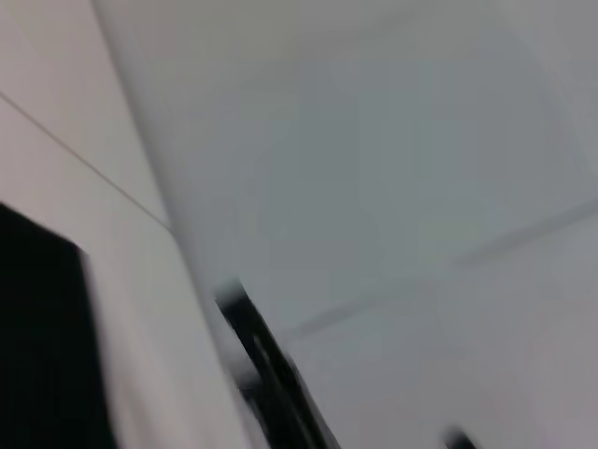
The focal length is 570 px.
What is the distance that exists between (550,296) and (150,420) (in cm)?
54.6

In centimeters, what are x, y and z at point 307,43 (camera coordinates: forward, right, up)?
(87.2, 2.3, 28.2)

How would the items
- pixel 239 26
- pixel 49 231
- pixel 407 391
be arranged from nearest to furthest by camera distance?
pixel 49 231
pixel 407 391
pixel 239 26

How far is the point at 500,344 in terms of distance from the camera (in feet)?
2.46

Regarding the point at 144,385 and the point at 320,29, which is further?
the point at 320,29

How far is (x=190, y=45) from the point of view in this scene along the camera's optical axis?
2.949ft

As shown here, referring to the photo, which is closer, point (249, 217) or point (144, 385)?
point (144, 385)

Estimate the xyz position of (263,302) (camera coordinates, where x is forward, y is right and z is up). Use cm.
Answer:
(80.0, -4.0, -10.5)

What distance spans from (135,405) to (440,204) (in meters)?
0.52

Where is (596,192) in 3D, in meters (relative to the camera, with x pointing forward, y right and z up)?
(0.780, 0.412, 0.049)

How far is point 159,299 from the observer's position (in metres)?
0.60

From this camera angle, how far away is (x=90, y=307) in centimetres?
42.6

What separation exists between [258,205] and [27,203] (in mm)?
453

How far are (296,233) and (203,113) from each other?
0.24 m

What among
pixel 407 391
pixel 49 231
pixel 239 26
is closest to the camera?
pixel 49 231

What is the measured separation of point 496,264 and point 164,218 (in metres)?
0.45

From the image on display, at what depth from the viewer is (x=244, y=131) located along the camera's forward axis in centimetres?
86.0

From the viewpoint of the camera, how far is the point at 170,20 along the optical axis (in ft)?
2.99

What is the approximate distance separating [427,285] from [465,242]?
7.9 cm

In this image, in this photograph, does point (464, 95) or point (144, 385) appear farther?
point (464, 95)

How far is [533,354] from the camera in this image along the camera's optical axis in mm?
742

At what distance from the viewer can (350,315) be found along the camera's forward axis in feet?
2.56

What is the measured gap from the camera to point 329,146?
83.6 cm
